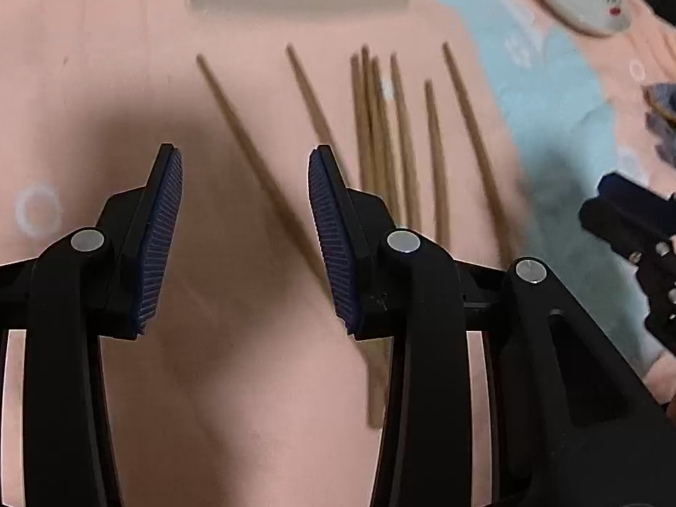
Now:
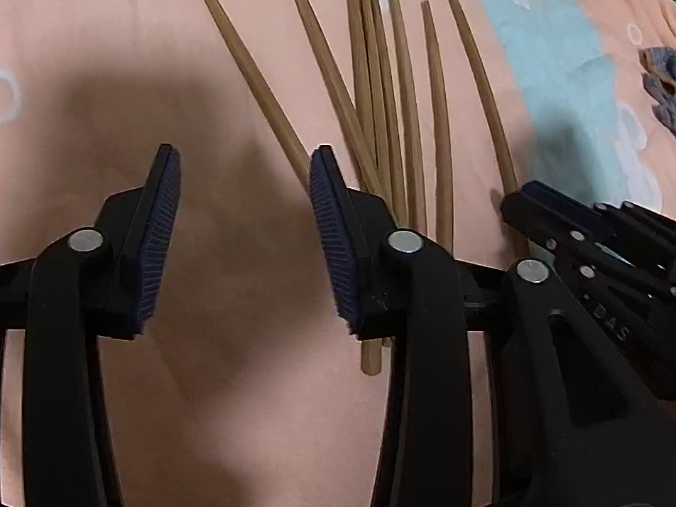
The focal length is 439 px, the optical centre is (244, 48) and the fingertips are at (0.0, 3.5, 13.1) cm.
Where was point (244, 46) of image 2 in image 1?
[257, 151]
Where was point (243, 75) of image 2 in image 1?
[258, 177]
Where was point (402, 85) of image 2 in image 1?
[404, 170]
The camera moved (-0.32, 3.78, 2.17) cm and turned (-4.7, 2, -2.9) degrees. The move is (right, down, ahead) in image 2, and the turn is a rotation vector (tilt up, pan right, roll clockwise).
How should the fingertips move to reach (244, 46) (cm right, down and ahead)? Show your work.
In image 1: (257, 151)
Lens distortion: small
With the camera's turn undone = (257, 151) rotated by (4.7, -2, 2.9) degrees = (237, 114)
Parallax in y = 114 - 46 = 68 px
Pixels from centre = 114 - 48 = 66 px
Depth = (focal length * move down - pixels from centre * move ahead) / parallax = (439 * 3.78 - 66 * 2.17) / 68 = (1659.42 - 143.22) / 68 = 1516.2 / 68 = 22.3 cm
Right of the camera = (x - centre x) * depth / focal length = (244 - 244) * 22.3 / 439 = 0.0 cm
Down from the camera = (y - centre y) * depth / focal length = (46 - 48) * 22.3 / 439 = -0.1 cm
From the fingertips = (right, down, depth) - fingertips = (0.0, -0.1, 22.3) - (0.0, 3.5, 13.1) = (0.0, -3.6, 9.2) cm
If I closed now, would that point be between the fingertips? no
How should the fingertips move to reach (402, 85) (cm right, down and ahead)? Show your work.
In image 1: (404, 170)
Lens distortion: too large to triangulate
Depth ~ 23.3 cm
Right of the camera ~ 8.8 cm
Down from the camera ~ 2.1 cm
From the fingertips = (right, down, depth) - fingertips = (8.8, 2.1, 23.3) - (0.0, 3.5, 13.1) = (8.8, -1.4, 10.2) cm
If I closed now, would that point be between the fingertips? no
